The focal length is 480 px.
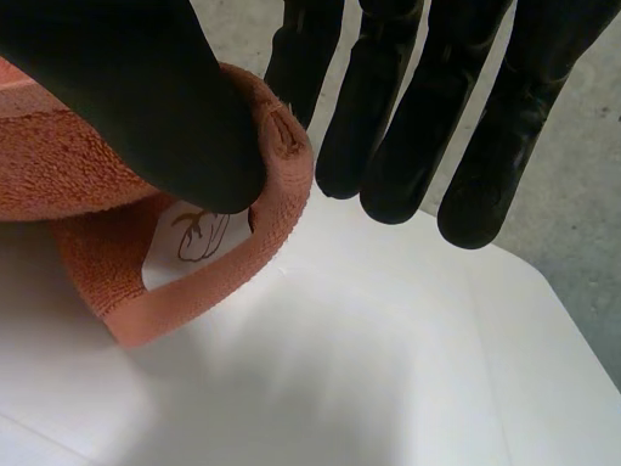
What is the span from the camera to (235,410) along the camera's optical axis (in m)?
0.186

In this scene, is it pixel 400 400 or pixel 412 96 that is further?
pixel 400 400

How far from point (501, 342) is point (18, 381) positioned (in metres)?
0.315

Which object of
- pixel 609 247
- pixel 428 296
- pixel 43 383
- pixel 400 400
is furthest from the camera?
pixel 609 247

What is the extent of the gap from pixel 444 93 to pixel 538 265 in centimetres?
59.9

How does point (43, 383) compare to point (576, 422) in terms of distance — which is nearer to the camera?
point (43, 383)

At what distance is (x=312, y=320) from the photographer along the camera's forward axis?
0.271m

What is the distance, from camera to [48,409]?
15.2 centimetres

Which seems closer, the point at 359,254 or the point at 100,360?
the point at 100,360

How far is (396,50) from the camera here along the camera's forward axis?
136 mm

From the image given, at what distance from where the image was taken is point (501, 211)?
11.6 centimetres

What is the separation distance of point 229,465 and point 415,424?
3.98 inches

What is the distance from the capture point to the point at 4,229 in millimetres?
223

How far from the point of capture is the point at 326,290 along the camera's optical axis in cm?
31.2

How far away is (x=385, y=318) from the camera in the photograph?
0.314 metres

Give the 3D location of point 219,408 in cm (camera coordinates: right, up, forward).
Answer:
(-3.5, -6.7, 18.3)

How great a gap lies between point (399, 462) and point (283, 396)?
5.6 cm

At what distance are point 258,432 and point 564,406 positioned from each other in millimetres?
229

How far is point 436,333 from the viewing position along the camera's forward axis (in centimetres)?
32.4

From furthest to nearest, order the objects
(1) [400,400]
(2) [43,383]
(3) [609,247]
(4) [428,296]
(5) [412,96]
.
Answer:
(3) [609,247] → (4) [428,296] → (1) [400,400] → (2) [43,383] → (5) [412,96]

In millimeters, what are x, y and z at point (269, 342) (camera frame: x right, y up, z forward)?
(-20, -54, 235)

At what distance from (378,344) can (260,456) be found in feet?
0.404

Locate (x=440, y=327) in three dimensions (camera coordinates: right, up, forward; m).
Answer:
(0.092, -0.067, 0.337)
